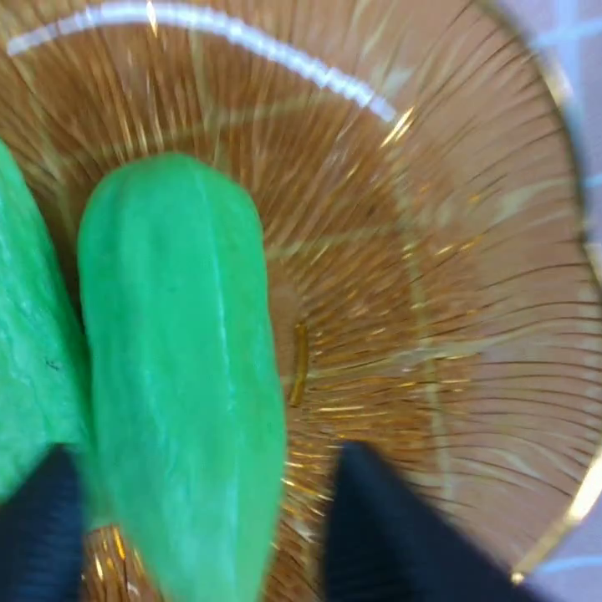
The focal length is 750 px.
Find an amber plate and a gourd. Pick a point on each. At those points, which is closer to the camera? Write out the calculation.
Amber plate: pixel (374, 109), depth: about 19.0 cm
Gourd: pixel (188, 395), depth: about 15.4 cm
Compare the depths: 15.4 < 19.0
Answer: gourd
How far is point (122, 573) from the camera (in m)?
0.22
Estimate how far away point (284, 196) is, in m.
0.19
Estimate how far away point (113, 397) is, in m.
0.16
